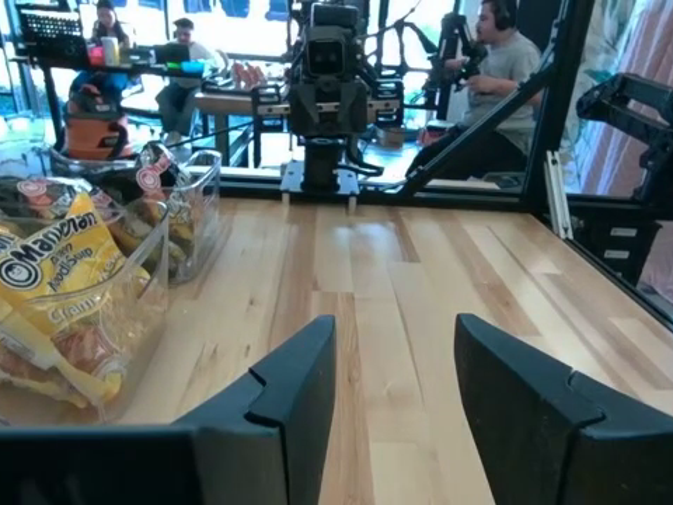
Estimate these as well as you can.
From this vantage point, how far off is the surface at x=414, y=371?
Roughly 14.5 in.
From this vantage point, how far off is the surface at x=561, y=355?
Roughly 15.6 in.
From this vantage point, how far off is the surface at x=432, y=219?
Roughly 28.1 in.
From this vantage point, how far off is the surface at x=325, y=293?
Roughly 18.8 in.
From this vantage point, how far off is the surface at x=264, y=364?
Roughly 3.1 in.
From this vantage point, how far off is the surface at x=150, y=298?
Roughly 14.4 in.
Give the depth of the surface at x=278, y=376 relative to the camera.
It's about 2.9 in away.
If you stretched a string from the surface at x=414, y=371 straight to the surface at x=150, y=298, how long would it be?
Estimated: 8.7 in.
